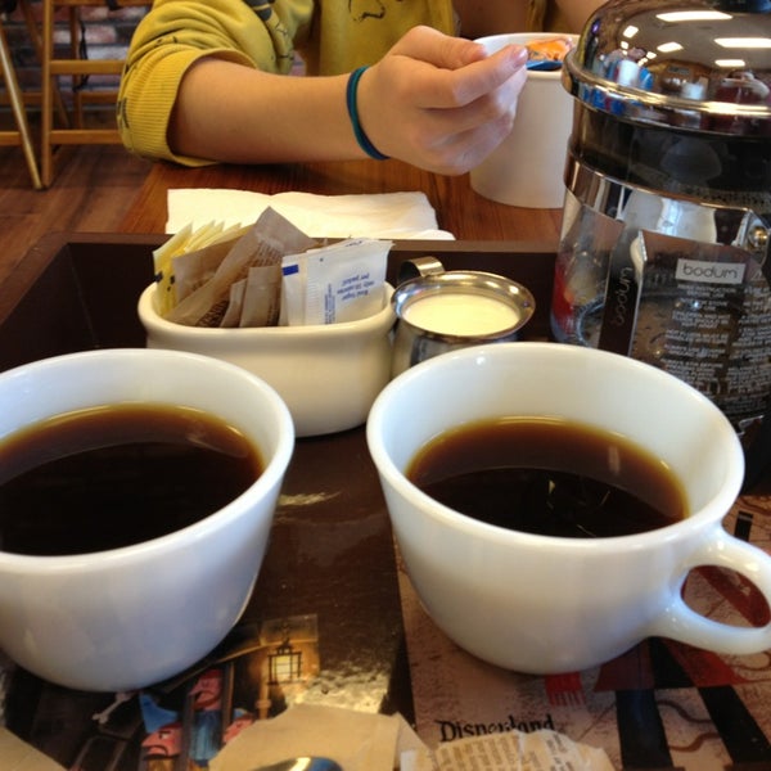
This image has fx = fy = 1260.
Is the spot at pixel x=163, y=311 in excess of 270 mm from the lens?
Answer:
yes
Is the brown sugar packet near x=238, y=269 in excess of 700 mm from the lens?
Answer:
no
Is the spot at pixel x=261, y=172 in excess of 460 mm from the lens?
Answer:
yes
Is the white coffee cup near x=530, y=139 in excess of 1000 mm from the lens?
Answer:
no
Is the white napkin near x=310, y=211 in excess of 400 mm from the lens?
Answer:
yes
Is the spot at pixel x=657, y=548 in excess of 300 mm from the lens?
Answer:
yes
